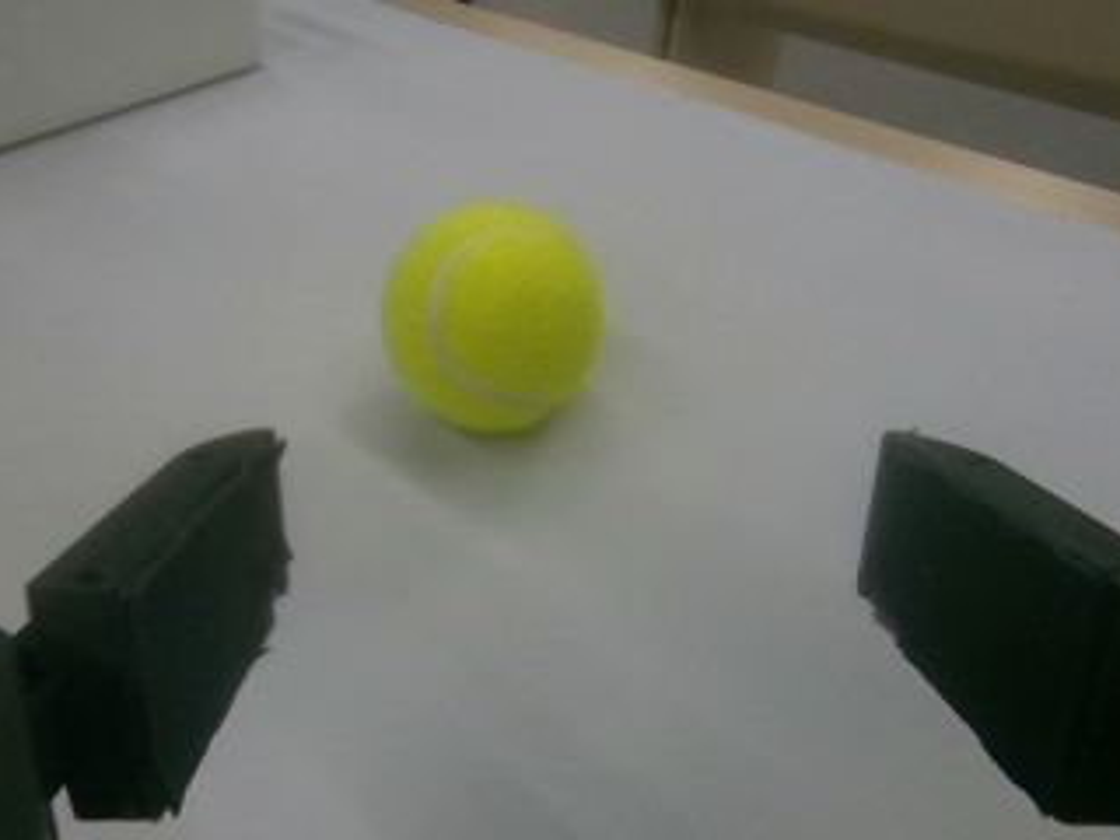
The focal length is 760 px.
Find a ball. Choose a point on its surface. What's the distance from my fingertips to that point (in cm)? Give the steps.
Where the fingertips would meet: pixel (566, 464), depth ≈ 11.2 cm
Ball: pixel (491, 316), depth ≈ 20.0 cm
Forward = object depth − fingertip depth = 20.0 − 11.2 = 8.8 cm
Right of the fingertips ≈ -1.3 cm
Down from the fingertips ≈ -3.3 cm
Distance = √(forward² + right² + down²) = √(8.8² + (-1.3)² + (-3.3)²) = 9.5 cm
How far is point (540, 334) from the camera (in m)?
0.203
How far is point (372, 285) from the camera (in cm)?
30.1
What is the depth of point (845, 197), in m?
0.359
